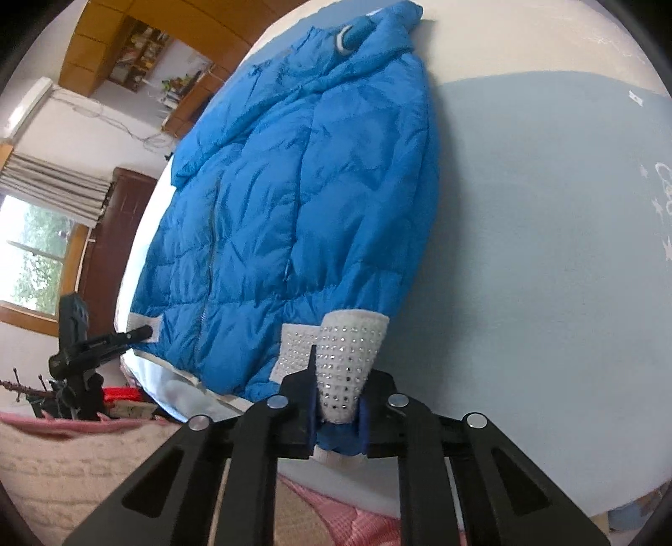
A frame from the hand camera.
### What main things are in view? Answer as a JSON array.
["puffer garment", "bed sheet", "black gripper", "window", "curtain", "wooden cabinets", "knitted blanket"]

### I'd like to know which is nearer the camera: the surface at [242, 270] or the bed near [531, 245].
The bed near [531, 245]

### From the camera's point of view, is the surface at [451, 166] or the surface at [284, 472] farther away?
The surface at [284, 472]

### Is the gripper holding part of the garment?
Yes, by a studded cuff.

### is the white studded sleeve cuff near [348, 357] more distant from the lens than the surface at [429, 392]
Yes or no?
No

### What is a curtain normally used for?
It is used to cover a window for privacy or to block light.

